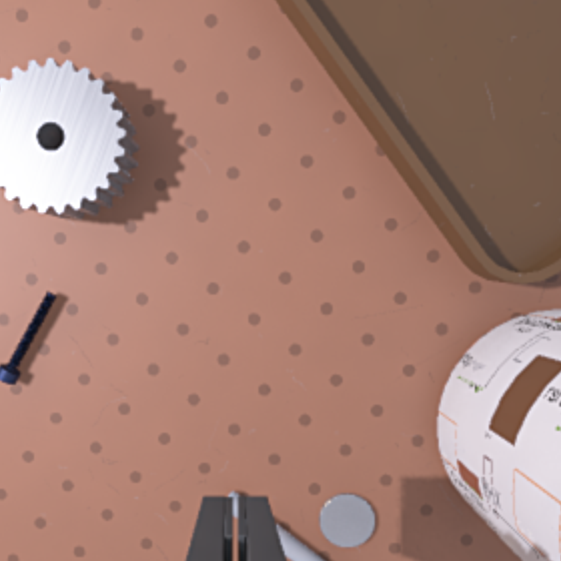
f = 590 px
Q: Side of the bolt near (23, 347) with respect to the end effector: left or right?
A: That's left.
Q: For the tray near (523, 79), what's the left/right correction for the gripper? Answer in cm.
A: Something like 8.9 cm to the right.
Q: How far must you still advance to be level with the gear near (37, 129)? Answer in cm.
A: I'd say 5.1 cm.
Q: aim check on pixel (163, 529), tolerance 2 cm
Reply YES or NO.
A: NO
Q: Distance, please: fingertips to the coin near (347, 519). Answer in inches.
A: Something like 3.0 in.
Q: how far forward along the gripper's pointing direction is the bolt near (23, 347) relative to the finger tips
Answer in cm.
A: About 6.5 cm.
